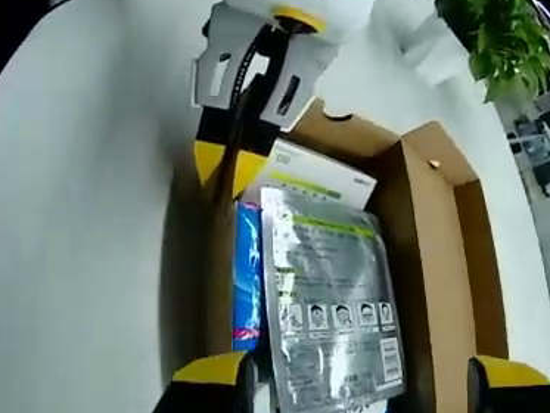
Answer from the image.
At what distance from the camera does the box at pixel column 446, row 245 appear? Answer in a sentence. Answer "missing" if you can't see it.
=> The camera's distance to the box at pixel column 446, row 245 comes out to 29 cm.
